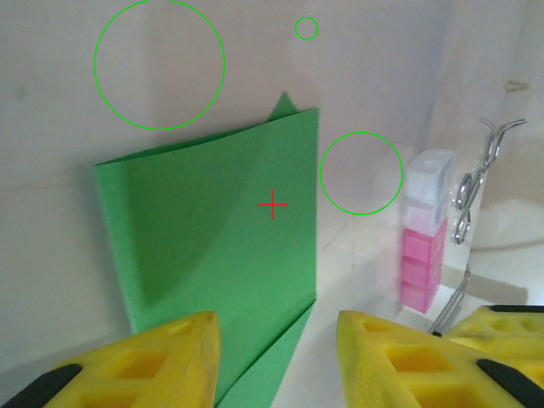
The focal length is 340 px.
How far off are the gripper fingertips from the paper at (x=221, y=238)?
0.037 meters
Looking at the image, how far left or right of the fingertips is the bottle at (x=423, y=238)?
0.114 meters right
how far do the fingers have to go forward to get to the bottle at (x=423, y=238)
0.152 meters
